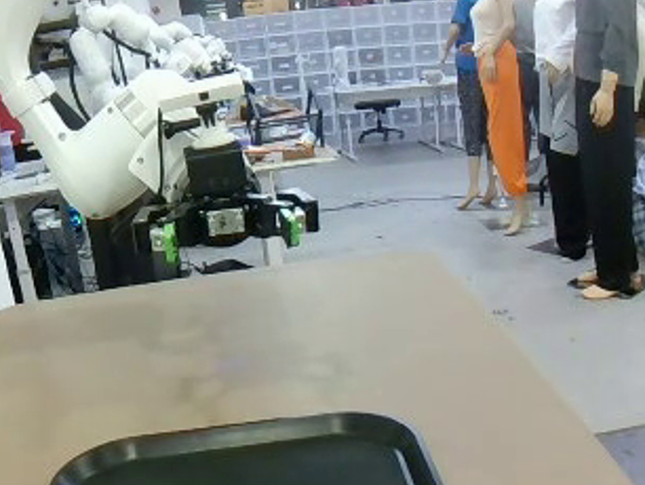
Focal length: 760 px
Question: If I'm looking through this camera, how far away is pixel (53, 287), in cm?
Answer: 318.2cm.

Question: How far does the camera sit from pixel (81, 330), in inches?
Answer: 32.5in.

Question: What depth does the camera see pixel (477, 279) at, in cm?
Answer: 342.3cm.

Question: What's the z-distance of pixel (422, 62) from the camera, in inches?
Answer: 236.7in.

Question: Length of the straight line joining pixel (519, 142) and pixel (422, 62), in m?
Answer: 2.079m.

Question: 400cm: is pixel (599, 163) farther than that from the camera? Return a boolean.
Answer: False

